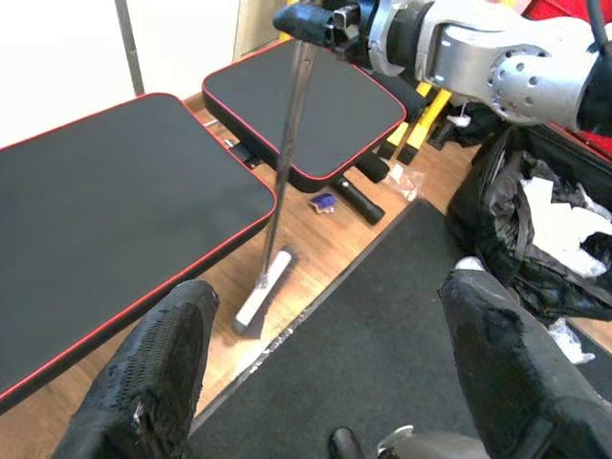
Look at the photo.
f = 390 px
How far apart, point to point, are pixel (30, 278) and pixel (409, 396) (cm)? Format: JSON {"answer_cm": 82.8}
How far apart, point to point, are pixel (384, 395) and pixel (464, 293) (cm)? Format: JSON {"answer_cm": 92.4}
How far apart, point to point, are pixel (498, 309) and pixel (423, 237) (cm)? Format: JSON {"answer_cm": 114.2}
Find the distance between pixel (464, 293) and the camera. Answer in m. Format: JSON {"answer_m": 0.094}
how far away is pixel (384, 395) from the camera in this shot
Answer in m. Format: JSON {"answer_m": 0.925}
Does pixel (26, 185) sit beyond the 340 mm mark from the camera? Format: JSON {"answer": true}
